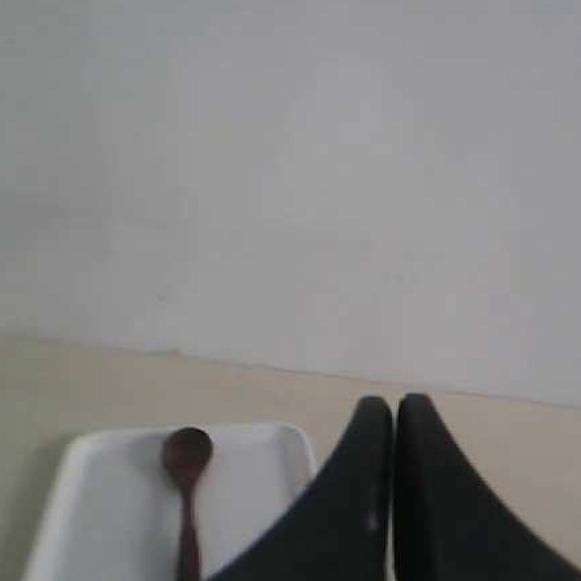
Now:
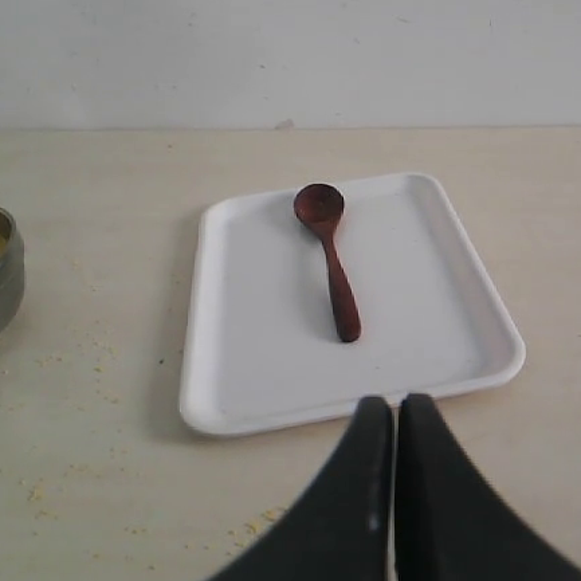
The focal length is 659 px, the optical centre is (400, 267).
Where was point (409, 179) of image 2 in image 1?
[281, 429]
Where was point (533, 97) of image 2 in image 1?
[404, 361]
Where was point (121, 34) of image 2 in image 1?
[29, 250]
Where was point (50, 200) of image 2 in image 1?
out of view
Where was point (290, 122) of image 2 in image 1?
[177, 350]
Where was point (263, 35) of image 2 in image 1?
[168, 273]
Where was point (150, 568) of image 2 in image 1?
out of view
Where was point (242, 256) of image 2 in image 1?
[96, 499]
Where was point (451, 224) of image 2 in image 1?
hidden
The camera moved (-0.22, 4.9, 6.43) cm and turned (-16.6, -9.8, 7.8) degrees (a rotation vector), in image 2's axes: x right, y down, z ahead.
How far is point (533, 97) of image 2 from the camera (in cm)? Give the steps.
In image 1: (404, 361)
Lens distortion: small
Without the rotation = (404, 361) rotated by (16.6, 9.8, -7.8) degrees = (518, 159)
Disparity in y = 159 − 97 = 62 px
Pixels from centre = 159 − 267 = -108 px
Depth = (focal length × move down − pixels from centre × move ahead) / disparity = (659 × 4.9 − (-108) × 6.43) / 62 = (3229.1 − (-694.44)) / 62 = 3923.54 / 62 = 63.3 cm
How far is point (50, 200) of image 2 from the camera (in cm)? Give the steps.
In image 1: out of view, so can't triangulate
Depth ≈ 58.5 cm
